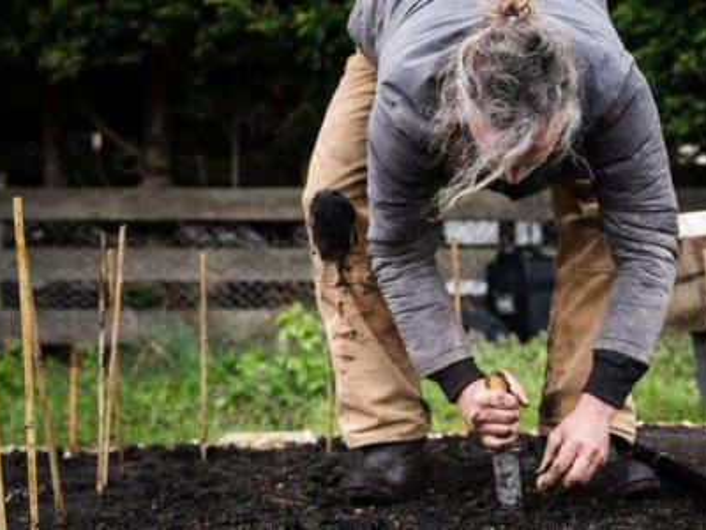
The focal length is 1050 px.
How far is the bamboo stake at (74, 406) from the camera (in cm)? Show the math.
Endpoints: (74, 347), (71, 454)
True size ≈ 26.9 cm
Size in the image = √((74 - 71)² + (454 - 347)²) = 107 px
Depth = focal length · true size / size in the image = 1050 · 26.9 / 107 = 264.0 cm
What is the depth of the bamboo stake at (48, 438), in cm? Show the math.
Endpoints: (34, 327), (61, 525)
True size ≈ 39.7 cm
Size in the image = √((61 - 34)² + (525 - 327)²) = 200 px
Depth = focal length · true size / size in the image = 1050 · 39.7 / 200 = 208.4 cm
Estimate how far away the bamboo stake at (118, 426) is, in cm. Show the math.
Endpoints: (116, 376), (120, 466)
True size ≈ 23.7 cm
Size in the image = √((120 - 116)² + (466 - 376)²) = 90 px
Depth = focal length · true size / size in the image = 1050 · 23.7 / 90 = 276.5 cm
